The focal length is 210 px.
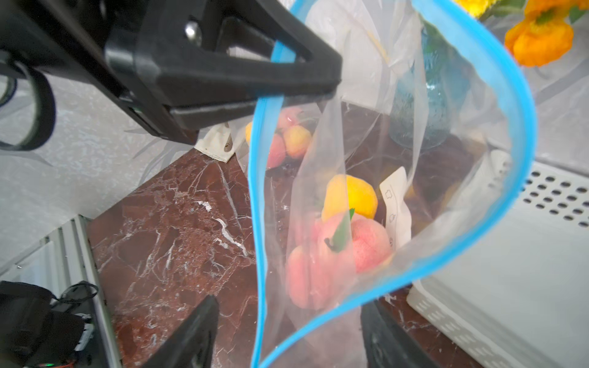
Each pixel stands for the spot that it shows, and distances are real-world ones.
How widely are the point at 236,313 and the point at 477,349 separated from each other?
0.30 m

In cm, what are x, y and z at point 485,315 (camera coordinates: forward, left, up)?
(26.5, -25.5, -15.6)

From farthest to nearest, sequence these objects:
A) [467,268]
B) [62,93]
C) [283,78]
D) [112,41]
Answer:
[62,93], [467,268], [283,78], [112,41]

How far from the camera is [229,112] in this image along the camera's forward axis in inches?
3.82

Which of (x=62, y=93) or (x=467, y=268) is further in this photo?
(x=62, y=93)

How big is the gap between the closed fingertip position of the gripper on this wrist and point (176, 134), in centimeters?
9.7

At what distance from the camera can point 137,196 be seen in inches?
21.22

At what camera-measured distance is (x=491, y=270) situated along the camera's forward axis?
0.29 meters

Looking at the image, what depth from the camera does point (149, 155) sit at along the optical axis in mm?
601

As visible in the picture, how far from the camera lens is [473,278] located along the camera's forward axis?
11.45 inches

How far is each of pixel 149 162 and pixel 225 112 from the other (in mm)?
635

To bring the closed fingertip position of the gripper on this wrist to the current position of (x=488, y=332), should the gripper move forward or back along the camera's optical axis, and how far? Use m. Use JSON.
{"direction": "forward", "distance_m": 0.160}

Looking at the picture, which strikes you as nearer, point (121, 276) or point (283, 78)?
point (283, 78)

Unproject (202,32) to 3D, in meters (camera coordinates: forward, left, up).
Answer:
(0.079, 0.033, 0.055)

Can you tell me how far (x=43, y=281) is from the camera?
42.9 centimetres

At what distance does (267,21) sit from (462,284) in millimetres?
378

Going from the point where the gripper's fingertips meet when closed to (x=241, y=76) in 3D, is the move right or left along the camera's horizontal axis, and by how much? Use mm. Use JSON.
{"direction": "left", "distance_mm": 19}

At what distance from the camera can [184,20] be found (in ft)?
0.24

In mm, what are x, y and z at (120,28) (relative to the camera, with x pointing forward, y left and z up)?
(67, 54, 48)

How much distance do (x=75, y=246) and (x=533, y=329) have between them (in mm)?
817

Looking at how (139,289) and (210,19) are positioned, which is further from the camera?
(139,289)

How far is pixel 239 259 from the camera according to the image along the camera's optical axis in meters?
0.38

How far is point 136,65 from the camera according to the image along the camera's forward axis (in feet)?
0.22

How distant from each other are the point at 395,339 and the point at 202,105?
11.1cm

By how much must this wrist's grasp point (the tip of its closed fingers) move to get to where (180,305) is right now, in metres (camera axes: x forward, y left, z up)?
(0.253, 0.181, -0.139)

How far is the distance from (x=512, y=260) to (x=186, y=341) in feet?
1.39

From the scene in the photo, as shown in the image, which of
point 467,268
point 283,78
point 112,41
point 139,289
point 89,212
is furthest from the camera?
point 89,212
